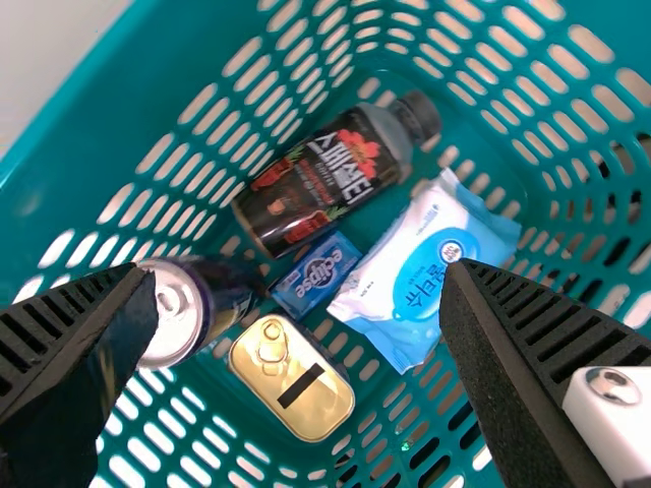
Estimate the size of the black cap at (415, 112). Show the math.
True size ≈ 3.6 cm
Edges: (403, 95), (433, 135)
Size in pixels = √((433 - 403)² + (135 - 95)²) = 50 px
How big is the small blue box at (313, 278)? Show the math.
True size ≈ 7.5 cm
Edges: (284, 308), (350, 242)
Size in pixels = √((350 - 284)² + (308 - 242)²) = 93 px
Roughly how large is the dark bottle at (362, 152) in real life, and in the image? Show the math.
True size ≈ 16.0 cm
Edges: (247, 228), (433, 106)
Size in pixels = √((433 - 247)² + (228 - 106)²) = 222 px
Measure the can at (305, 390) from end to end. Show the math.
True size ≈ 9.9 cm
Edges: (246, 330), (339, 425)
Size in pixels = √((339 - 246)² + (425 - 330)²) = 133 px
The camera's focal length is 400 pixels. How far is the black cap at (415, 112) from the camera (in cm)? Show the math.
Depth = focal length × true size / size in pixels = 400 × 3.6 / 50 = 28.8 cm
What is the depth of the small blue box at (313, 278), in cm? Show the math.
Depth = focal length × true size / size in pixels = 400 × 7.5 / 93 = 32.3 cm
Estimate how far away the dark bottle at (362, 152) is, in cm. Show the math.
Depth = focal length × true size / size in pixels = 400 × 16.0 / 222 = 28.8 cm
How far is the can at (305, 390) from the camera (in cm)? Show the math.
Depth = focal length × true size / size in pixels = 400 × 9.9 / 133 = 29.8 cm
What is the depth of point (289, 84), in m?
0.26
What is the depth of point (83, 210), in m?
0.19
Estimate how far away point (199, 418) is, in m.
0.31
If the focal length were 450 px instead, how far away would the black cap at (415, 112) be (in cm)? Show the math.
Depth = focal length × true size / size in pixels = 450 × 3.6 / 50 = 32.4 cm
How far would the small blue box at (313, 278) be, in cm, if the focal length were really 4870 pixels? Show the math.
Depth = focal length × true size / size in pixels = 4870 × 7.5 / 93 = 392.7 cm
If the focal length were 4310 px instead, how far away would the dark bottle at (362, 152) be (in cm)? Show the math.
Depth = focal length × true size / size in pixels = 4310 × 16.0 / 222 = 310.6 cm
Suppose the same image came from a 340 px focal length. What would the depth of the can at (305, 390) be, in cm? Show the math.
Depth = focal length × true size / size in pixels = 340 × 9.9 / 133 = 25.3 cm
